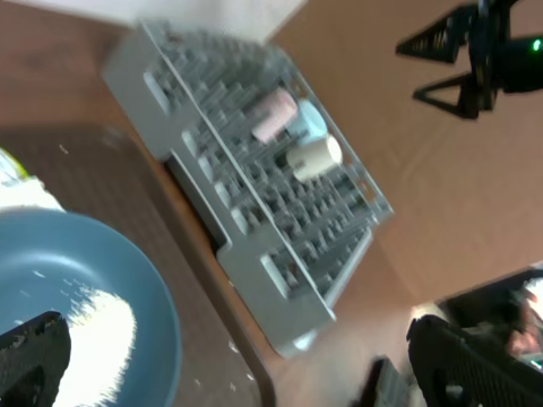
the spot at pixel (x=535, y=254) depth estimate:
0.83 m
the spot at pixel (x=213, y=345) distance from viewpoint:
0.41 m
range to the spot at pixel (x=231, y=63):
0.70 m
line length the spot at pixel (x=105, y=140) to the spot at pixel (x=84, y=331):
0.24 m
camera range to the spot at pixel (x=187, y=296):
0.42 m
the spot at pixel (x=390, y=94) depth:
0.89 m
